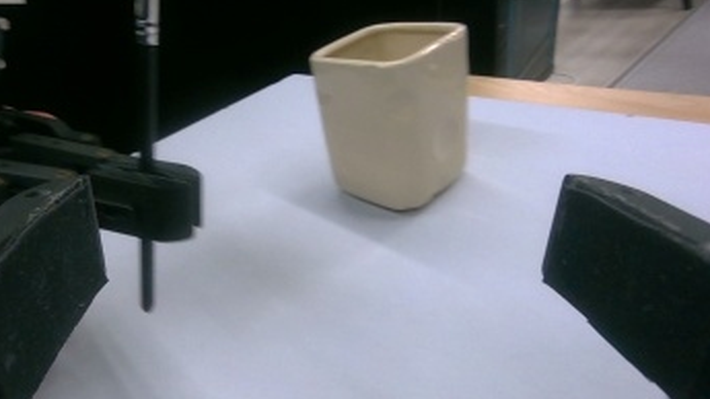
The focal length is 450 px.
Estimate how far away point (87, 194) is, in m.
0.086
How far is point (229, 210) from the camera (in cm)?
36.3
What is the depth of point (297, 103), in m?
0.539
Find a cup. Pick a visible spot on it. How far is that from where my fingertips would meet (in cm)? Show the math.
Where the fingertips would meet: pixel (326, 227), depth ≈ 11.2 cm
Cup: pixel (389, 73), depth ≈ 25.3 cm
Ahead = object depth - fingertip depth = 25.3 - 11.2 = 14.1 cm
Right of the fingertips ≈ 4.7 cm
Down from the fingertips ≈ -7.9 cm
Distance = sqrt(ahead^2 + right^2 + down^2) = sqrt(14.1^2 + 4.7^2 + (-7.9)^2) = 16.8 cm
